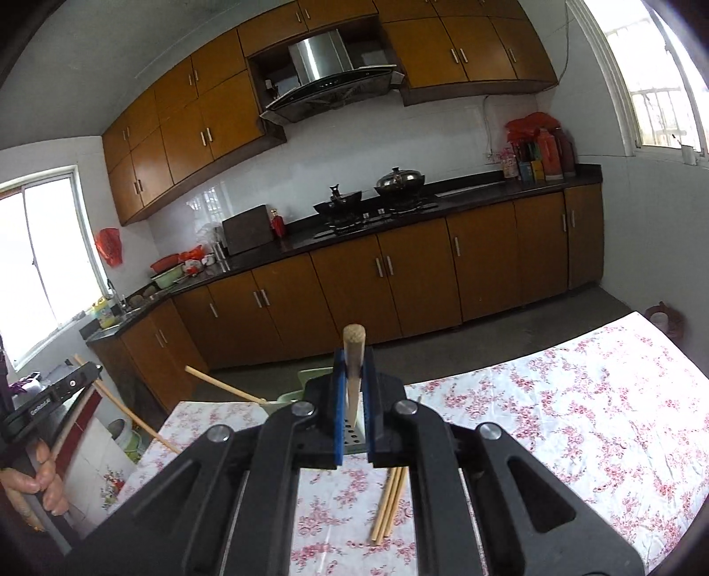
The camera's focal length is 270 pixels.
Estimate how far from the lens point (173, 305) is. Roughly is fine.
1.7 meters

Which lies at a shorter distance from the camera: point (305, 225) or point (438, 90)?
point (438, 90)

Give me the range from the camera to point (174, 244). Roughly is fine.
2.2 meters

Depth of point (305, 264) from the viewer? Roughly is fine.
1.5 meters

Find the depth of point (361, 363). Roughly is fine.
0.1 meters

